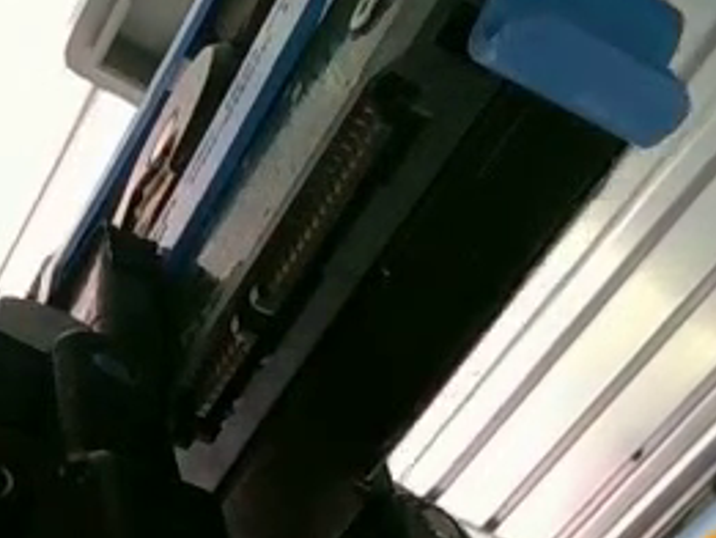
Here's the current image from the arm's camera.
Estimate depth: the disk located at (371, 146). (Unit: centimeters) A rough figure will do.

approximately 11 cm

Estimate depth: point (448, 31). (Unit: centimeters) A rough figure will do.

approximately 11 cm

Estimate depth: point (272, 149). (Unit: centimeters) A rough figure will do.

approximately 14 cm

Estimate depth: point (152, 209). (Unit: centimeters) A rough figure will do.

approximately 18 cm

Estimate depth: point (37, 251). (Unit: centimeters) A rough figure will do.

approximately 51 cm

Estimate depth: point (558, 138). (Unit: centimeters) A rough figure will do.

approximately 11 cm

Is point (352, 141) less than 8.8 cm out from the lens?

no

Please determine how far apart the disk located at (371, 146) and point (272, 149) are. (Unit: centimeters) A rough figure will do.

approximately 3 cm

